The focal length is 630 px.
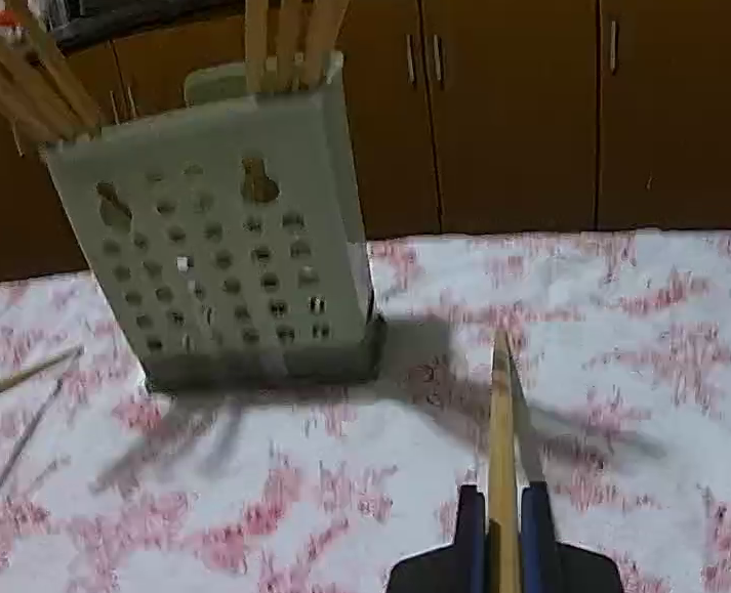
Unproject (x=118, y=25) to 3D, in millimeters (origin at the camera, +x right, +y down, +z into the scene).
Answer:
(-646, -675, 1396)

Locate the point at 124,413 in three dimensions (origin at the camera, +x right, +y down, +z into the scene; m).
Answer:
(-0.133, 0.059, 0.322)

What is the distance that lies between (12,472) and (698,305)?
0.389 meters

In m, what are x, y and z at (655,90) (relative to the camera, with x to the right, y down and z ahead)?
(0.629, -0.481, 1.261)

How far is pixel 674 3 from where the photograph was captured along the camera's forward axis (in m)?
1.144

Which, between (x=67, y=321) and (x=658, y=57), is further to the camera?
(x=658, y=57)

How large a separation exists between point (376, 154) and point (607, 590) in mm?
1453

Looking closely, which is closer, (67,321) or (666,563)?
(666,563)

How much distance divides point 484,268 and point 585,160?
1151 mm

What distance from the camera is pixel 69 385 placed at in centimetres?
35.2

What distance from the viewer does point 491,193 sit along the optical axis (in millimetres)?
1483

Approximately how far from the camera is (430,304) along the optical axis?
1.156ft

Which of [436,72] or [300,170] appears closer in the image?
[300,170]

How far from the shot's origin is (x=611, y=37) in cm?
121.9

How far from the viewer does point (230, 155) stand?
24.3cm

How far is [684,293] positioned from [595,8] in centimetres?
110.9

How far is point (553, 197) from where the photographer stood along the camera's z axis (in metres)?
1.461

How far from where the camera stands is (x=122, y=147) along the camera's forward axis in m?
0.245

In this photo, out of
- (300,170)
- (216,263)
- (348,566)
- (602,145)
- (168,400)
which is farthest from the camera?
(602,145)

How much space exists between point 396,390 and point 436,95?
119.3 centimetres

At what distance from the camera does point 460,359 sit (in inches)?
12.14

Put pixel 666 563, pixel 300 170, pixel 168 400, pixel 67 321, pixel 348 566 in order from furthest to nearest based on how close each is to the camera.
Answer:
pixel 67 321 > pixel 168 400 > pixel 300 170 > pixel 348 566 > pixel 666 563

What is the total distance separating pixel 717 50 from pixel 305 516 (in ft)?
4.525
